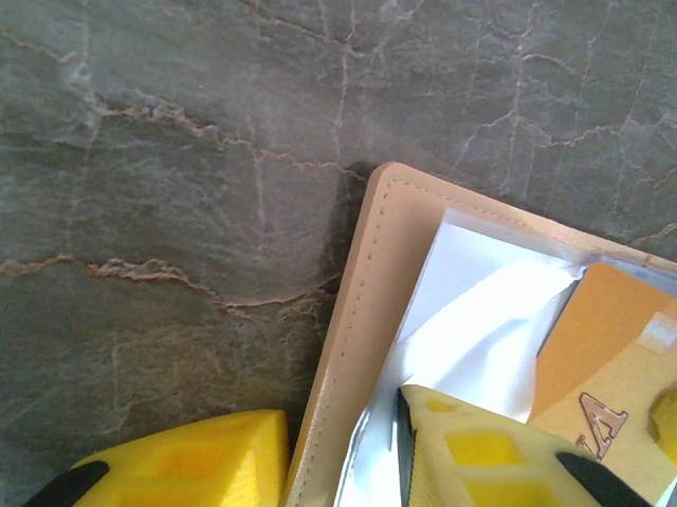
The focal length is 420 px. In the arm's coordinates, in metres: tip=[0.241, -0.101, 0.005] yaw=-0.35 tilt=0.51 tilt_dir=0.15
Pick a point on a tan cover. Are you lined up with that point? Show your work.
Tan cover: at (405, 205)
Where the gripper would land: (338, 408)
Gap right in the image ~ 0.015 m
Gap up in the image ~ 0.045 m
Image right, in the arm's axes = (cos(yaw), sin(yaw)) = (cos(-0.35), sin(-0.35)) = (0.939, -0.343)
Image up, in the arm's axes = (-sin(yaw), cos(yaw)) = (0.343, 0.939)
Move = gap right * image right + gap up * image up = 0.015 * (0.939, -0.343) + 0.045 * (0.343, 0.939) = (0.030, 0.037) m
Target = tip + move = (0.241, -0.101) + (0.030, 0.037) = (0.271, -0.064) m
Distance to move = sqrt(0.030**2 + 0.037**2) = 0.048 m
Lined up (within 0.02 m)? 0.048 >= 0.02, so no
